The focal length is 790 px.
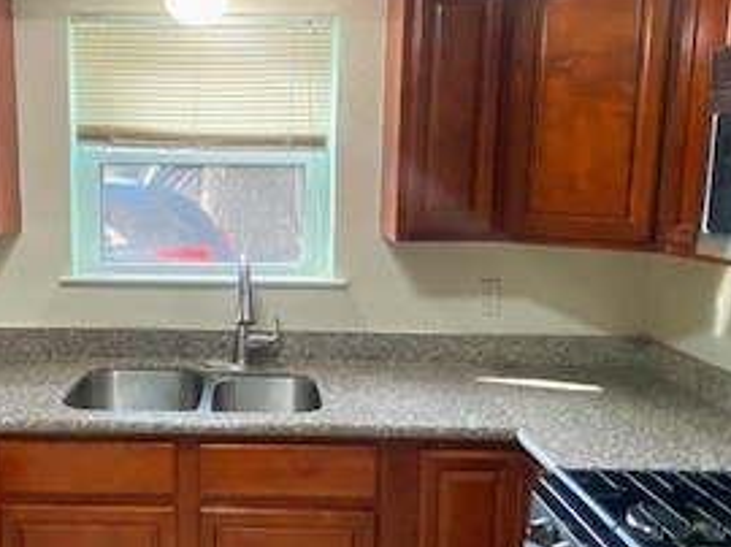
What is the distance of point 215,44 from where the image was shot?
2.62m

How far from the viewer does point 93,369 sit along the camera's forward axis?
245 cm

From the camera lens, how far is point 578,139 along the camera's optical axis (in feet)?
7.52

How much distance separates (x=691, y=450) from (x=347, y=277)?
1.17m

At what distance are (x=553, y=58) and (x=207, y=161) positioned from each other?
115 centimetres

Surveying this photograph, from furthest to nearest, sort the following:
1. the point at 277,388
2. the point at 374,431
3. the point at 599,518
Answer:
the point at 277,388 > the point at 374,431 > the point at 599,518

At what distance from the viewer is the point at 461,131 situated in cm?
241

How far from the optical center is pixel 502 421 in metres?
2.14

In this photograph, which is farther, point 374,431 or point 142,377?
point 142,377

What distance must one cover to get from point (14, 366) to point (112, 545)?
0.72 metres

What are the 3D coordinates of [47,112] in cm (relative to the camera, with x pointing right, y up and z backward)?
(-108, 54, -252)

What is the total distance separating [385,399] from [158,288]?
0.89 m

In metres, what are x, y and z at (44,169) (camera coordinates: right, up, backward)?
(-1.10, 0.36, -2.54)

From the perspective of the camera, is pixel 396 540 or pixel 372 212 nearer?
pixel 396 540

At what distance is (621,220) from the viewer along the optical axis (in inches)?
88.5

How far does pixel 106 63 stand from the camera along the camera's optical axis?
101 inches

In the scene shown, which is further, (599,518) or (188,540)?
(188,540)

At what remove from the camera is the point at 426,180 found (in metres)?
2.43

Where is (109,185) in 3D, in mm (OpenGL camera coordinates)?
(-906, 308, -2643)

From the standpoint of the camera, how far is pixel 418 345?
2.75m

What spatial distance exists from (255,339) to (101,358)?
1.75 feet

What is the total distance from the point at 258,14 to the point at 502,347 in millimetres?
1389

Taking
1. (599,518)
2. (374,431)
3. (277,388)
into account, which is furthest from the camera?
(277,388)
